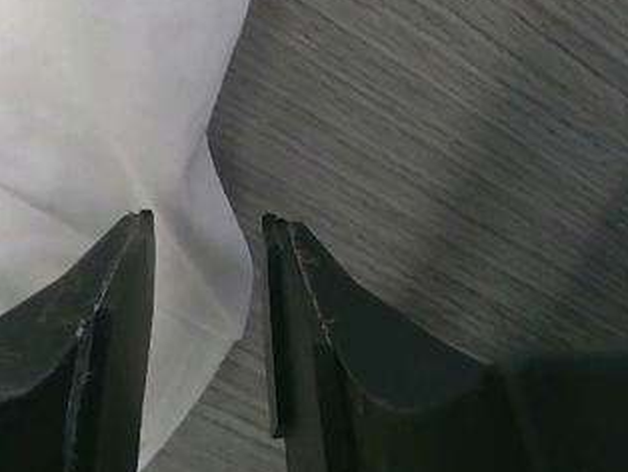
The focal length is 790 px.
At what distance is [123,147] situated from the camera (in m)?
0.162

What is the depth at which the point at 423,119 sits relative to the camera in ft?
0.642

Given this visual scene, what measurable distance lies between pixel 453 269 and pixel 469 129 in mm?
35

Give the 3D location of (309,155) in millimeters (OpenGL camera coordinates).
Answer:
(-1, 19, -186)

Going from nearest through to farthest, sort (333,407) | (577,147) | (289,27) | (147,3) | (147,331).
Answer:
(333,407) < (147,331) < (147,3) < (289,27) < (577,147)

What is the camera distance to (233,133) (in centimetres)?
17.8

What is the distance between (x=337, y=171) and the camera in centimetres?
18.9

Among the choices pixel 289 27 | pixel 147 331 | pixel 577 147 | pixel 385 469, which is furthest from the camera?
pixel 577 147

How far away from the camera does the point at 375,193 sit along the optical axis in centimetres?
19.3

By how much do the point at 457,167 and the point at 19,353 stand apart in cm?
14.0

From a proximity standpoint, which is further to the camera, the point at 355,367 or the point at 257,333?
the point at 257,333

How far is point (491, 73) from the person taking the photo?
0.661 feet

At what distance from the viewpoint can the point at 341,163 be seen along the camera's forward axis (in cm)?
18.9

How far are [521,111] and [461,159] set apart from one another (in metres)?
0.021

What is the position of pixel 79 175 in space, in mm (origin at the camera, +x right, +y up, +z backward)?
(-49, 13, -161)

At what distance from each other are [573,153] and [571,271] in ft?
0.103

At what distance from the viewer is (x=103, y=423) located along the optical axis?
0.288 ft

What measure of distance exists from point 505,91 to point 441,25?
0.081ft

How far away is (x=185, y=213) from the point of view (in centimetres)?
17.0

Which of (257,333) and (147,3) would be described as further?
(257,333)

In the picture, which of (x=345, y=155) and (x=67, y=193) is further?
(x=345, y=155)

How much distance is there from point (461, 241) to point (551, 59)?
0.176ft

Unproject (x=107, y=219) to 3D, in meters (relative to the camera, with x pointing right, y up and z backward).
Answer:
(-0.044, 0.004, -0.165)
